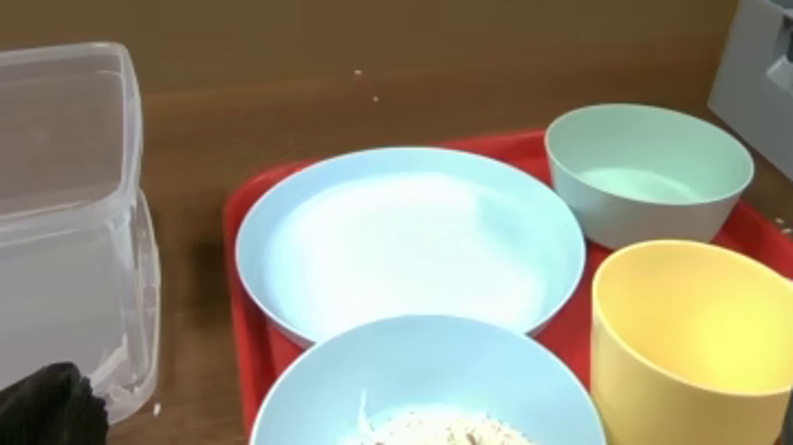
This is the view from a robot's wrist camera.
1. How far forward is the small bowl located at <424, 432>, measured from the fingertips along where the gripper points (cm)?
13.5 cm
